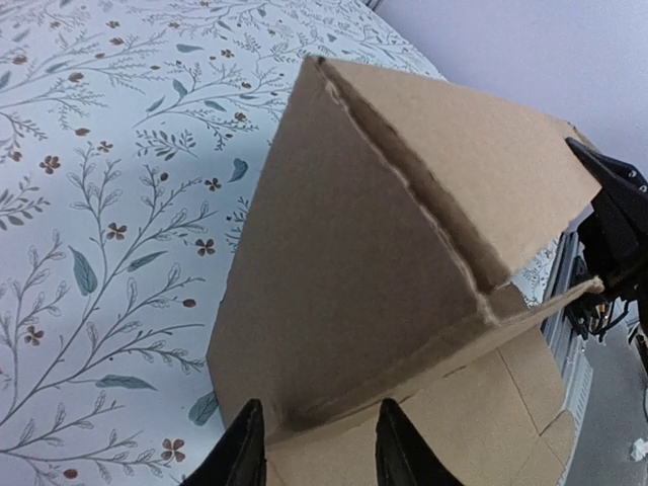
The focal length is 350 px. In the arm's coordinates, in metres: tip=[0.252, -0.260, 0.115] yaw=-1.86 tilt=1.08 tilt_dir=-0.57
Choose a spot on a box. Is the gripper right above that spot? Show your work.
Box: pixel (410, 189)
Going straight down, the gripper lands at: (321, 416)
Offset right in the picture ≈ -0.018 m (as if seen from straight overhead; perspective puts the point's pixel right of the landing spot)
Offset up in the picture ≈ 0.029 m
Picture right, in the arm's axes = (cos(yaw), sin(yaw)) = (cos(-1.86), sin(-1.86)) = (-0.285, -0.958)
Picture up, in the arm's axes = (-sin(yaw), cos(yaw)) = (0.958, -0.285)
Move = offset right × picture right + offset up × picture up = -0.018 × (-0.285, -0.958) + 0.029 × (0.958, -0.285) = (0.033, 0.009) m
Target = tip + move = (0.252, -0.260) + (0.033, 0.009) = (0.285, -0.251) m
Length of the move = √(0.033² + 0.009²) = 0.034 m
Lined up (within 0.02 m)? 0.034 ≥ 0.02, so no
